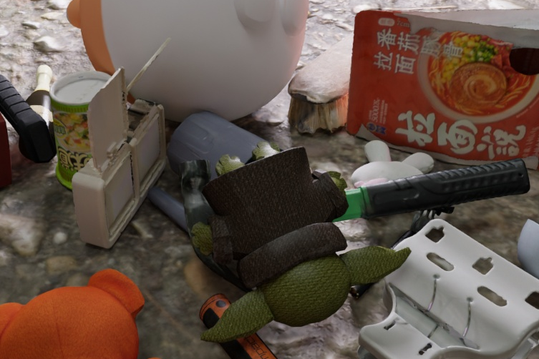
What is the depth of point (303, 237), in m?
0.495
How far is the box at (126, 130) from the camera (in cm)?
63.7
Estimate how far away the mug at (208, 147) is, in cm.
67.9
